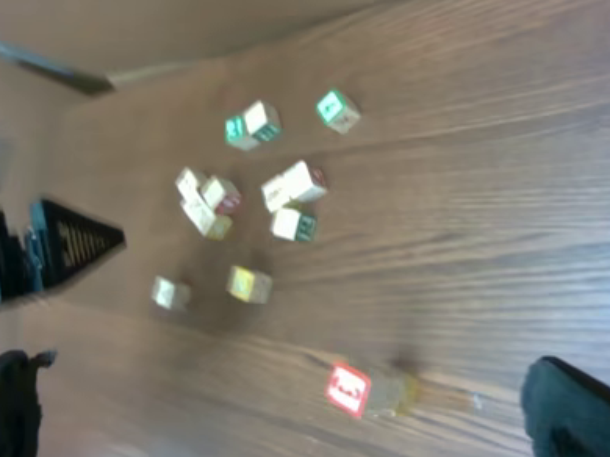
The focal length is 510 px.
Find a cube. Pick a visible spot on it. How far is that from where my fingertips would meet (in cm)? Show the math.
Where the fingertips would meet: pixel (293, 381), depth ≈ 9.5 cm
Cube: pixel (338, 113), depth ≈ 52.4 cm
Forward = object depth − fingertip depth = 52.4 − 9.5 = 42.9 cm
Right of the fingertips ≈ 4.6 cm
Down from the fingertips ≈ -11.9 cm
Distance = √(forward² + right² + down²) = √(42.9² + 4.6² + (-11.9)²) = 44.8 cm
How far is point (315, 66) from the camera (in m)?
0.601
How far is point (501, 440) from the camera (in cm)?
38.5
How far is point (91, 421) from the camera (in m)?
0.726
